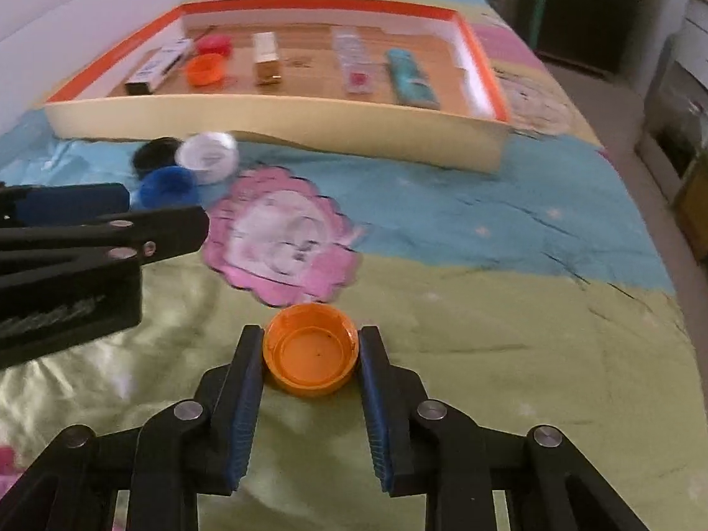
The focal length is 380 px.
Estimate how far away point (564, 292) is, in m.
0.14
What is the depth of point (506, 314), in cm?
13.6
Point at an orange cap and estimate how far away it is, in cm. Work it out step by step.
Pixel: (312, 343)
Opposite edges: (310, 303), (310, 397)
Size in pixels = 397 - 303 = 94 px
Actual size: about 2.9 cm
Distance from the camera = focal length * actual size / size in pixels = 380 * 2.9 / 94 = 11.7 cm
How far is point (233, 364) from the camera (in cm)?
10.0
